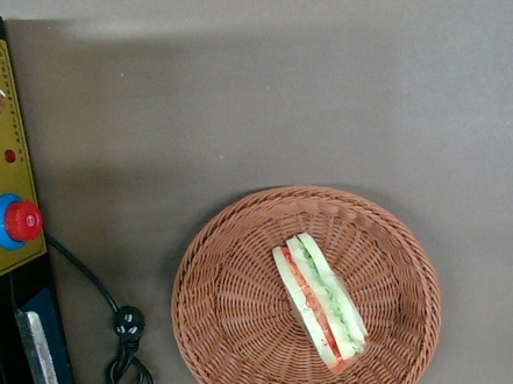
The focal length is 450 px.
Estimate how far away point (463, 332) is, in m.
0.552
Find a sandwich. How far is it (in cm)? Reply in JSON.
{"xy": [321, 298], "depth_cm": 45.0}
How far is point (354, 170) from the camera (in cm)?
50.5
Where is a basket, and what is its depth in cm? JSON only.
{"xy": [222, 340], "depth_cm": 54.7}
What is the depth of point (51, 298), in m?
0.525
